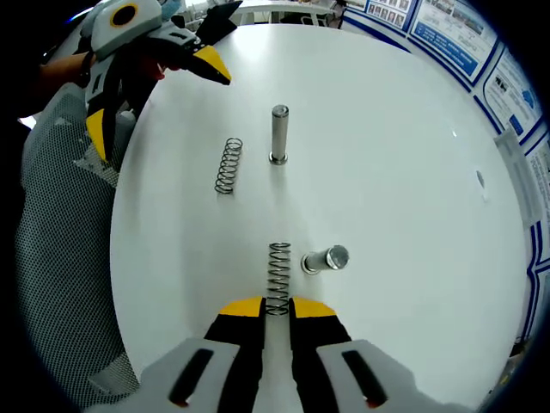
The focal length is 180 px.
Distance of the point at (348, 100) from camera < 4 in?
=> no
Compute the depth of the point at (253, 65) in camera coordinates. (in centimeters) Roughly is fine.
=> The distance from the camera to the point at (253, 65) is 22 cm.
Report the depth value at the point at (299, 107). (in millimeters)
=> The estimated depth of the point at (299, 107) from the camera is 186 mm.
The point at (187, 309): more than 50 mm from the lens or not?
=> yes
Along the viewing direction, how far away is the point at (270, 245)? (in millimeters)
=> The range from the camera to the point at (270, 245) is 135 mm.
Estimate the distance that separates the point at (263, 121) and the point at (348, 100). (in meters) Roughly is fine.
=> As the crow flies, the point at (263, 121) to the point at (348, 100) is 0.12 m.
